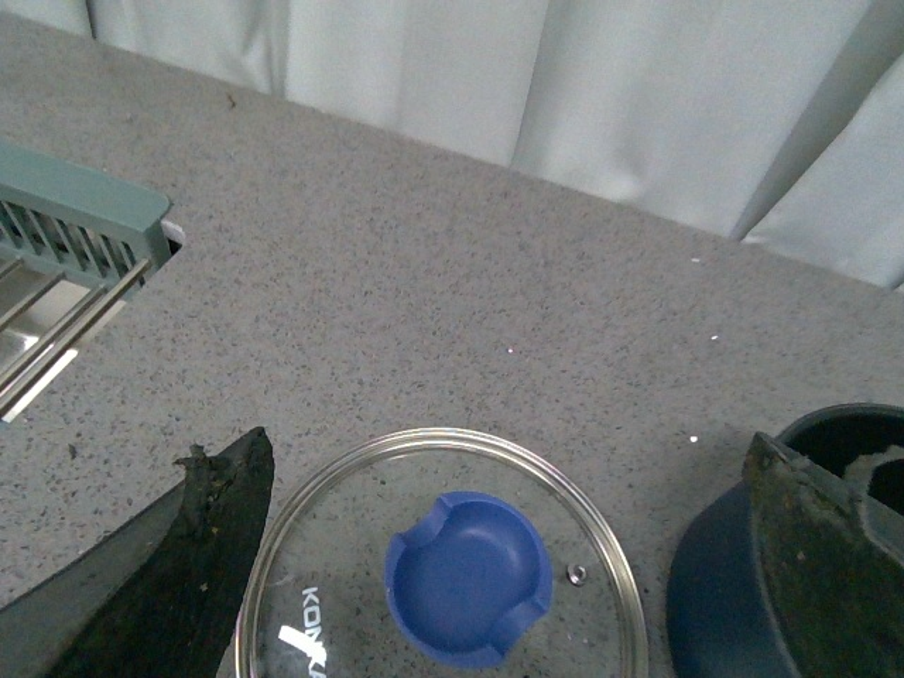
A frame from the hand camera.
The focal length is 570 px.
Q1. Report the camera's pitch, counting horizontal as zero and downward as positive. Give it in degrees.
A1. 49

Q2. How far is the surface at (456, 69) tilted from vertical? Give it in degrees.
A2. 3

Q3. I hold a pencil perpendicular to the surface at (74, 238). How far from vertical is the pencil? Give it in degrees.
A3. 89

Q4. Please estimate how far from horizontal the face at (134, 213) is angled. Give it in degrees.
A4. 4

